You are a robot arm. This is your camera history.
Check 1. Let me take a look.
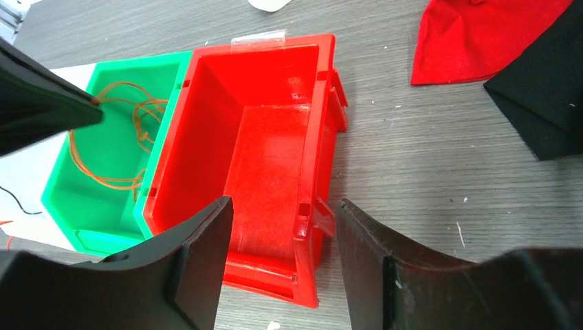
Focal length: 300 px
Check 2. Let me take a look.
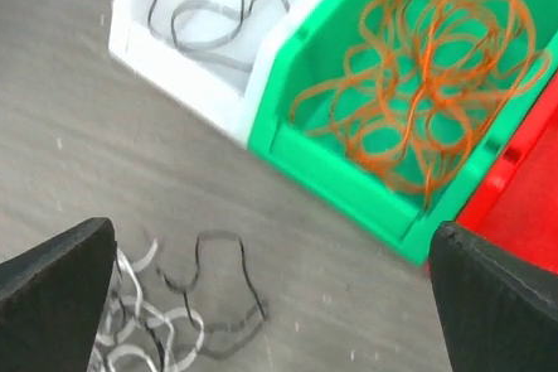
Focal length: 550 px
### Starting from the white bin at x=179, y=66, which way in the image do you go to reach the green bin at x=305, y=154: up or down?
down

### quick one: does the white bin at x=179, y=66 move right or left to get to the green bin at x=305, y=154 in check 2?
right

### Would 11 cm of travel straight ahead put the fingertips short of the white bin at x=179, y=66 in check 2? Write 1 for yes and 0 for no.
1

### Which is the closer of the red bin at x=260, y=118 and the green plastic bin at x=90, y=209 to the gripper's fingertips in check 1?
the red bin

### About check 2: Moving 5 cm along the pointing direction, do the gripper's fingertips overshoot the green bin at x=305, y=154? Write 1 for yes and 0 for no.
0

